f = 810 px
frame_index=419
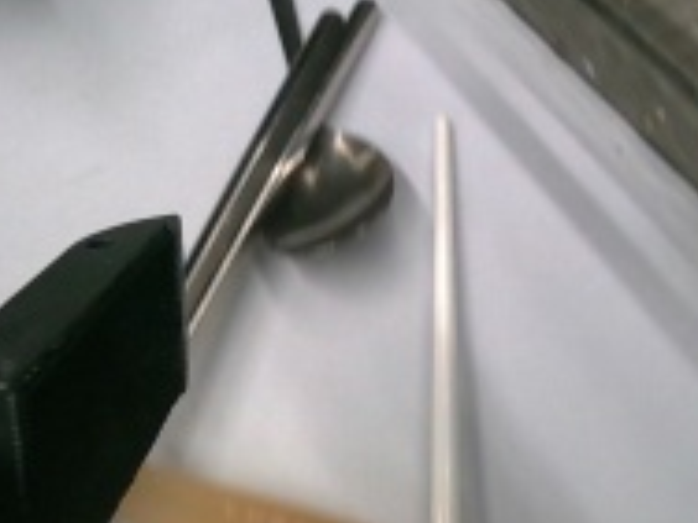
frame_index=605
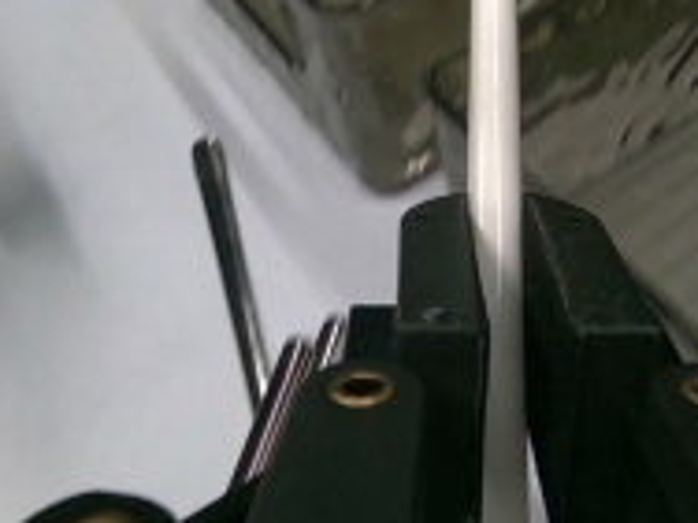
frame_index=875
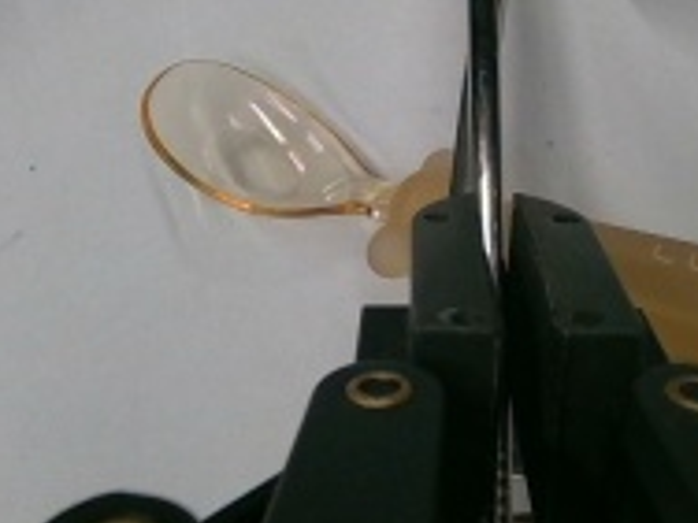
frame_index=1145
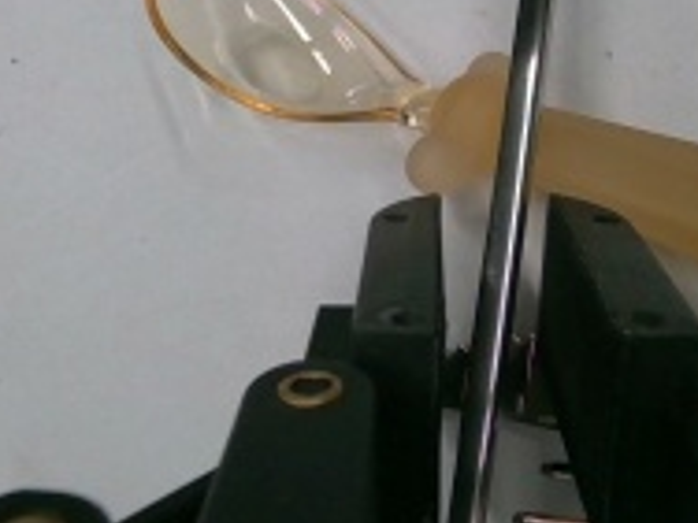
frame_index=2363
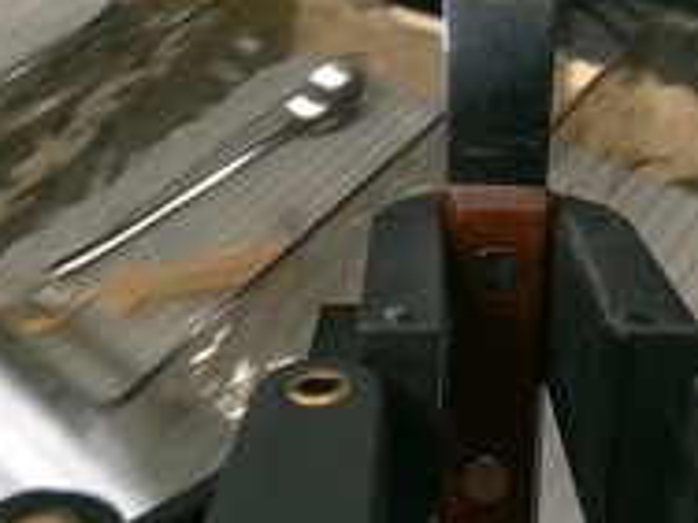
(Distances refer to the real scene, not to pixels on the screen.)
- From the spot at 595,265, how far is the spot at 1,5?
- 507 mm.
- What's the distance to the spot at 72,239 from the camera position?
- 391 mm.
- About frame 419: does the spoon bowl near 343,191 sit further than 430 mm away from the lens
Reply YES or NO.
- NO.
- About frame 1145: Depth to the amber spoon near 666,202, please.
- 100 mm.
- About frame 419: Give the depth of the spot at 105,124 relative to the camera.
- 246 mm.
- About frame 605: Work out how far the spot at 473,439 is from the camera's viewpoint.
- 74 mm.
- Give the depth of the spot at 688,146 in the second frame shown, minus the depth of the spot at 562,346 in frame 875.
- 172 mm.
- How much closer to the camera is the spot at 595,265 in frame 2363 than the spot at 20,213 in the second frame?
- 206 mm.
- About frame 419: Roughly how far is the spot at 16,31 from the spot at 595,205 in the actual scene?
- 200 mm.
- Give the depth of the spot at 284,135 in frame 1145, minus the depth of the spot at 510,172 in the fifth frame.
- 47 mm.
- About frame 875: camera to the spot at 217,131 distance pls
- 163 mm.
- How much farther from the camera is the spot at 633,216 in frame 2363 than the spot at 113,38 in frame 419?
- 81 mm.
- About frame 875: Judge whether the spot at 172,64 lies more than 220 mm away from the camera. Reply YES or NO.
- NO.
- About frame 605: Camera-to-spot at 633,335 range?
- 69 mm.
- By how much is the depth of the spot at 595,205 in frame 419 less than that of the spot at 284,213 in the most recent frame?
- 182 mm.
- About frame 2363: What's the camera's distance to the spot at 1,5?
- 499 mm.
